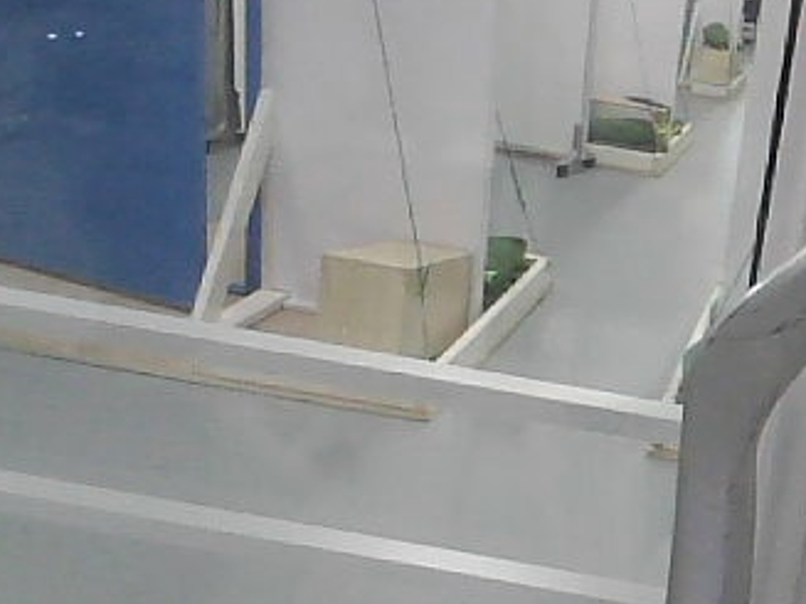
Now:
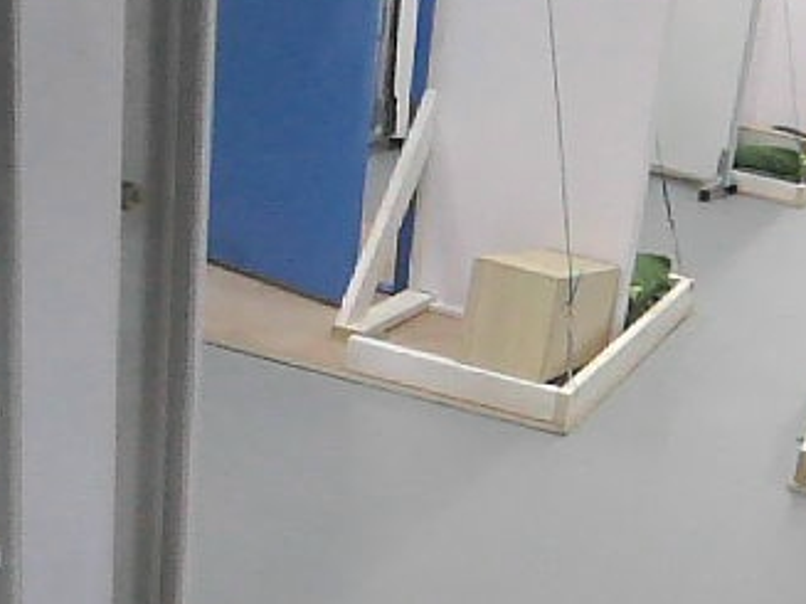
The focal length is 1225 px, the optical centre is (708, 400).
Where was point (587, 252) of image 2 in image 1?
[437, 241]
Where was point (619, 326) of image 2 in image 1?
[477, 311]
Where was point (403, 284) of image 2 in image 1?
[254, 284]
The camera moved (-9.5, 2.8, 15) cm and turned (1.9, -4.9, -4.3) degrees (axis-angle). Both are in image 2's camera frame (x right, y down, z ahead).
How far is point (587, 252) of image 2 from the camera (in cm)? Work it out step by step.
Same point in image 1: (437, 241)
Lens distortion: small
Corrected for the turn = (437, 241) rotated by (-1.9, 4.9, 4.3) degrees = (557, 269)
Shift in x = 557 - 587 = -30 px
Pixels from centre = 557 - 708 = -151 px
Depth = (focal length * move right - pixels from centre * move ahead) / shift = (1225 * (-9.5) - (-151) * 15) / (-30) = (-11637.5 - (-2265)) / (-30) = -9372.5 / (-30) = 312.4 cm
